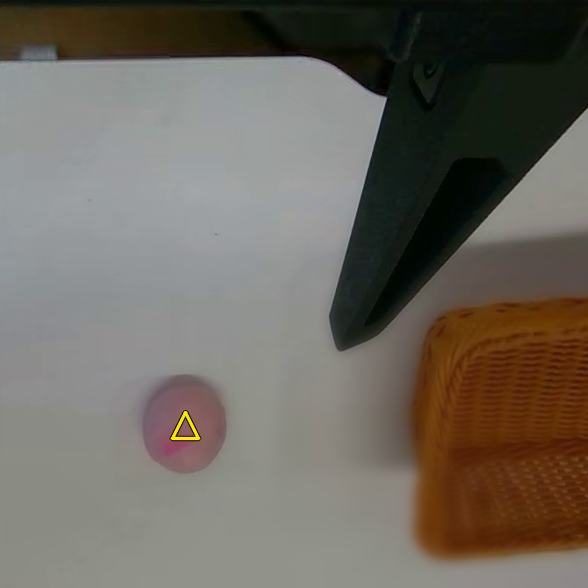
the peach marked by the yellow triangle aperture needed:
7.4cm.
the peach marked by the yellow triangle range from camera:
43.8cm.
